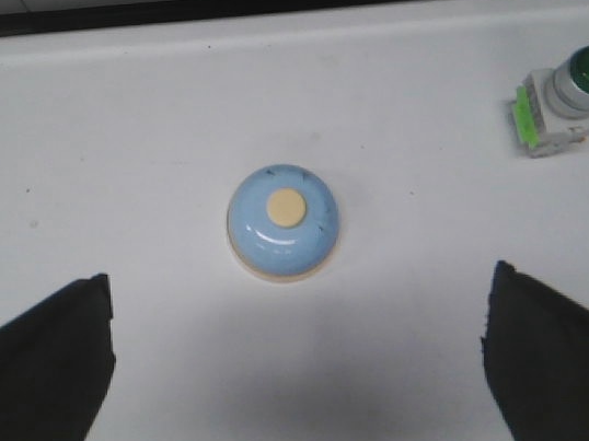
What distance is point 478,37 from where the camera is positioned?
13.31 inches

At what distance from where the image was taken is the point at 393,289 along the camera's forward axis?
0.30 m

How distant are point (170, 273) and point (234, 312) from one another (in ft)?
0.14

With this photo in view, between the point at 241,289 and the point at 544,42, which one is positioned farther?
the point at 544,42

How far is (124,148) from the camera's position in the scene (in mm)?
311

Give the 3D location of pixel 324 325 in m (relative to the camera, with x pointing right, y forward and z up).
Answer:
(0.016, 0.294, -0.057)

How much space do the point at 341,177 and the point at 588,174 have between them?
14.8 cm

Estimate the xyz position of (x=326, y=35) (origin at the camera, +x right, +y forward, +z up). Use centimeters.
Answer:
(2.1, 33.5, 11.7)

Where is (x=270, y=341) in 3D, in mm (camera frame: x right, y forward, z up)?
(-13, 291, -64)

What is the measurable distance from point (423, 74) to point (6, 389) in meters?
0.31

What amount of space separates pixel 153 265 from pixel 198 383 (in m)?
0.07

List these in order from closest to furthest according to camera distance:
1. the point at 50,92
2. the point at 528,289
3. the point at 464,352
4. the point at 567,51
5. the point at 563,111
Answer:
the point at 528,289, the point at 563,111, the point at 464,352, the point at 50,92, the point at 567,51

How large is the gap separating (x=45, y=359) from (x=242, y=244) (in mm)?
196

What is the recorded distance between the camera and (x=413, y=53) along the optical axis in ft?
1.10

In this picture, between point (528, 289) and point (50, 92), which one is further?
point (50, 92)

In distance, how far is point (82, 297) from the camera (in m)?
0.09

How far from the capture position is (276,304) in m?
0.30

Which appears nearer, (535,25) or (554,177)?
(554,177)

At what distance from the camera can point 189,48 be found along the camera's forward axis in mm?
328

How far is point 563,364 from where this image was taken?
8.0cm

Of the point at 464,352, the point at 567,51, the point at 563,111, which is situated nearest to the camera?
the point at 563,111

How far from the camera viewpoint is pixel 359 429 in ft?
0.93

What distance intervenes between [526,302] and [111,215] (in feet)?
0.84
